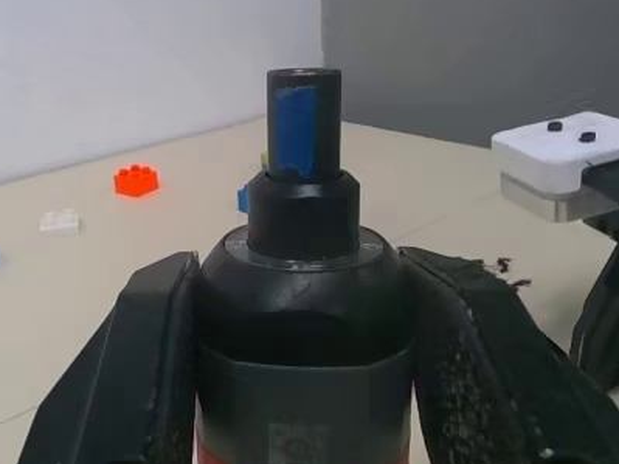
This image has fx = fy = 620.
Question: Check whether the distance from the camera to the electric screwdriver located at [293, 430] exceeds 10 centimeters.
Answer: no

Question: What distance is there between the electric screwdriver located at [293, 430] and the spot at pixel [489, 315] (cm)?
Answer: Best guess: 3.0 centimeters.

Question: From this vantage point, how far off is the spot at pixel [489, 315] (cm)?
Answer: Its depth is about 7.4 centimeters.

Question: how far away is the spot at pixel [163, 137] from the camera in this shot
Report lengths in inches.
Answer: Somewhere near 29.7 inches.

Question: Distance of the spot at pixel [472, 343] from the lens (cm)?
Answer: About 7.2 centimeters.

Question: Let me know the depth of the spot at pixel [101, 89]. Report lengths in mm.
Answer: Depth: 683 millimeters.

